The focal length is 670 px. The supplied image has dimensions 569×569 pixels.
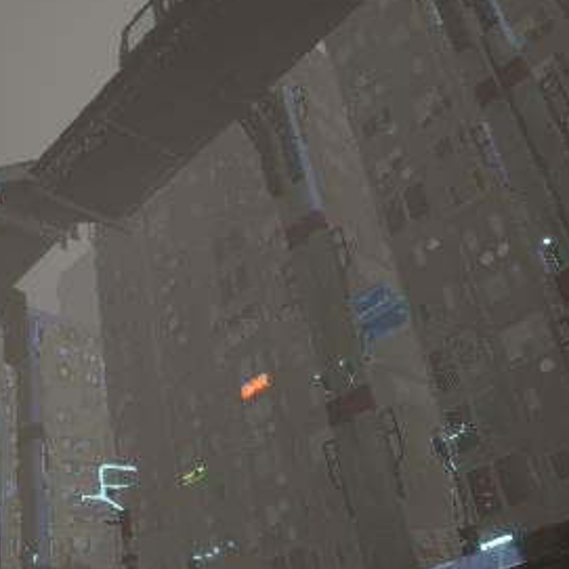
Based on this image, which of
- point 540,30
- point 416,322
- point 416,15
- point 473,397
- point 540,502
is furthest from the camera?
point 416,15

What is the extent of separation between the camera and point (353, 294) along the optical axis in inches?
1728

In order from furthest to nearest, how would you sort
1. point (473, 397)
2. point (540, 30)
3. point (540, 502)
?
point (540, 30) > point (473, 397) > point (540, 502)

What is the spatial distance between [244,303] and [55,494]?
1822 inches

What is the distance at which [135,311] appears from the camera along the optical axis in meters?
51.2

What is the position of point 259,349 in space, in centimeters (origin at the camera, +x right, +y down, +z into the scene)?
(-127, 400, 3964)

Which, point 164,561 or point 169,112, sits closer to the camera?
point 169,112

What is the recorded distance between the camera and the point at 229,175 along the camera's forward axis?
153 ft

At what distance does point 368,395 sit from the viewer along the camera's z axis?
26.3 metres

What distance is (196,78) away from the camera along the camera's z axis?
1319 inches

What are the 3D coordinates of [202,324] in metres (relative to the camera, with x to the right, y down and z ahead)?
(-5.19, 2.94, 46.16)

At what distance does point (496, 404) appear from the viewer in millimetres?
27918

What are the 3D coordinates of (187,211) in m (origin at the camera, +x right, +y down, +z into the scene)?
(-6.65, -4.98, 51.61)

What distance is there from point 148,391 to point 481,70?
103ft

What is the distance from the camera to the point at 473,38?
91.1ft

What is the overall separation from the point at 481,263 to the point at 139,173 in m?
18.5

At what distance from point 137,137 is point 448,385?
19.6 meters

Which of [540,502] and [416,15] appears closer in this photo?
[540,502]

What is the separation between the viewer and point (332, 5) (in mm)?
31364

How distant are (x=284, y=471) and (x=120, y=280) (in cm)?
2307

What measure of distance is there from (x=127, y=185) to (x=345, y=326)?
1643cm

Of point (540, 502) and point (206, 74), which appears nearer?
point (540, 502)

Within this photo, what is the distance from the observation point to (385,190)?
3579 centimetres
